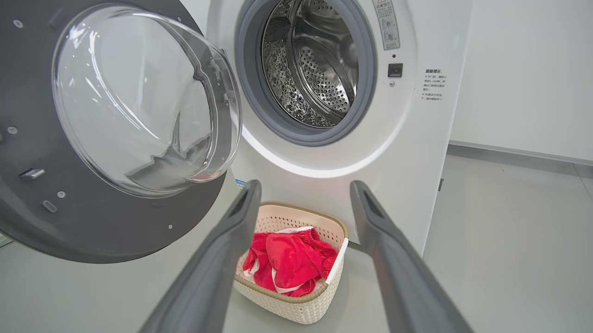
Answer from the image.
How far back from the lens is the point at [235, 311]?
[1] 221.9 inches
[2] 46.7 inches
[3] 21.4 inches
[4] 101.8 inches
[3]
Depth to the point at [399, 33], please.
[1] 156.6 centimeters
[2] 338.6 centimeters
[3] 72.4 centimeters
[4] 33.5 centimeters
[4]
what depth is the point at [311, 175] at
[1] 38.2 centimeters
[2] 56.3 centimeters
[2]
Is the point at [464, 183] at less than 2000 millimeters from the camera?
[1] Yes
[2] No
[1]
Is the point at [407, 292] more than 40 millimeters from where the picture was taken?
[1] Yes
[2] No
[1]
